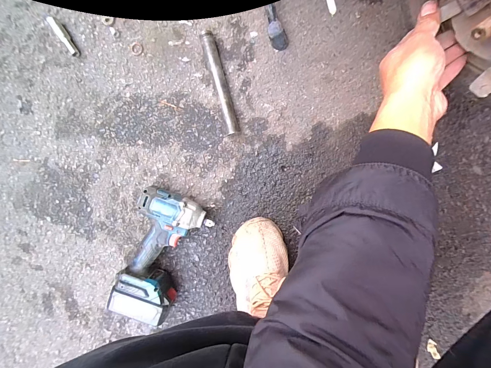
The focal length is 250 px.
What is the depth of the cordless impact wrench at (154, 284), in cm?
48.7
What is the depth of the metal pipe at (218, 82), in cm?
48.5
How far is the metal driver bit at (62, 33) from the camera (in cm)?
49.4
